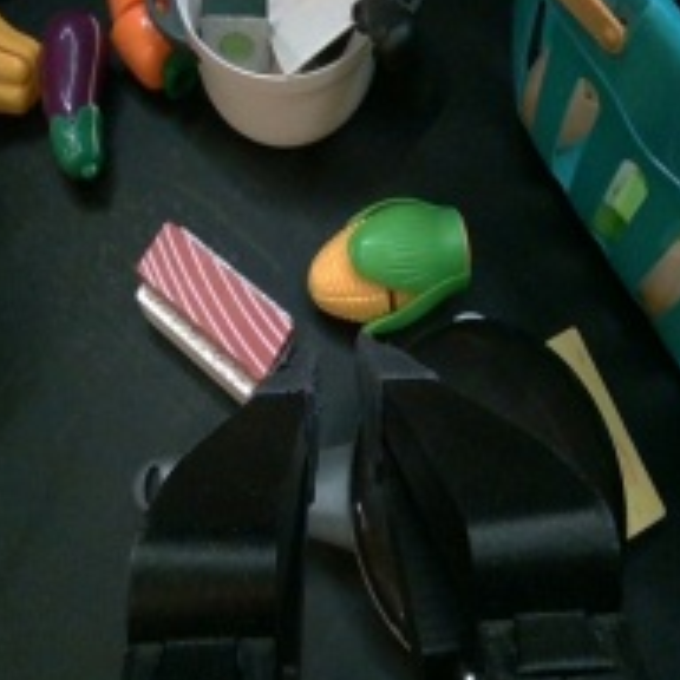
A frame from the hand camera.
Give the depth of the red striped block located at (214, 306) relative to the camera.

10.0 inches

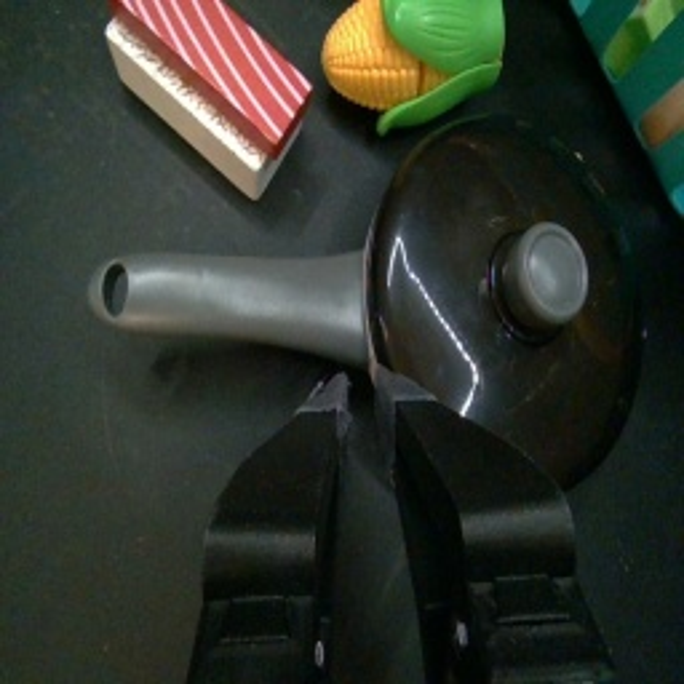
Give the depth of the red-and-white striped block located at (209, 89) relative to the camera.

6.1 inches

